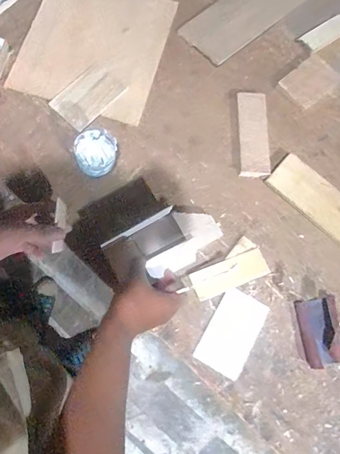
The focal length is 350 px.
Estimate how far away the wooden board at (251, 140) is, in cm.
63.1
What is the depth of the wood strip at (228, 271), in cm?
58.0
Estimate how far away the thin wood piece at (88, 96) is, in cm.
65.4
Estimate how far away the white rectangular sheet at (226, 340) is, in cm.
56.1
